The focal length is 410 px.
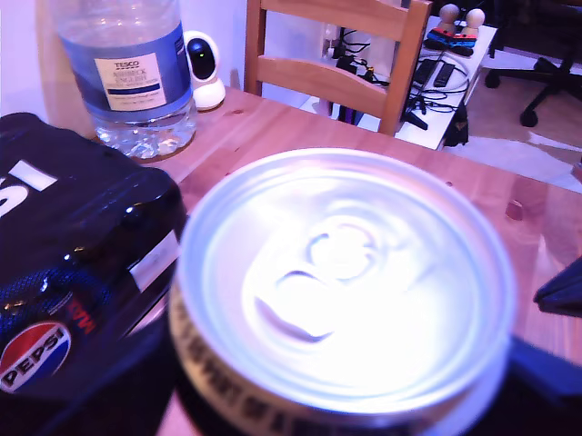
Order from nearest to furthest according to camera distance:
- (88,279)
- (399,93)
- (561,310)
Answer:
(561,310), (88,279), (399,93)

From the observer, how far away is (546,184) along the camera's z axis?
1.974ft

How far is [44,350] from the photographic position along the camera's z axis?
0.33 metres

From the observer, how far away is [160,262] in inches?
16.69

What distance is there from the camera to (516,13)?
2694 millimetres

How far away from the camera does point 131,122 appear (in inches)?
22.05

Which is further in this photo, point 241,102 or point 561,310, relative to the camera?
point 241,102

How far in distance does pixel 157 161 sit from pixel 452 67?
1.33 m

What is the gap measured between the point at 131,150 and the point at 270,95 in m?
0.43

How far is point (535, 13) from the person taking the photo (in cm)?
190.1

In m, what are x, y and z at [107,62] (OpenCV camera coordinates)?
(-0.226, -0.192, 0.493)

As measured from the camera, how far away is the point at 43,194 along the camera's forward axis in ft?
1.28

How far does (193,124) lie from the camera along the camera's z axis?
0.64 m

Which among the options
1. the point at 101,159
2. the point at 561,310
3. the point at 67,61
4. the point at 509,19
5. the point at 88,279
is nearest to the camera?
the point at 561,310

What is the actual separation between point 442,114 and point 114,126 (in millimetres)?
1085

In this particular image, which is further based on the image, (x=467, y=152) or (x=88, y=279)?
(x=467, y=152)

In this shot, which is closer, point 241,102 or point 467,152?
point 241,102

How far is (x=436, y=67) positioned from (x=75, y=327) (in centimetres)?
154.6

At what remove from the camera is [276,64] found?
79.9 cm

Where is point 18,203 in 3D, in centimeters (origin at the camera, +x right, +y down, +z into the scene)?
(-25.7, -1.9, 38.2)

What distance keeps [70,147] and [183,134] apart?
20.4 cm

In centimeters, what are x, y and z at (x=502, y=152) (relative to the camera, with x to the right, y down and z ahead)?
(91.2, -31.6, 183.8)

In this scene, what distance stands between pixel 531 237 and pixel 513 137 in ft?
5.29
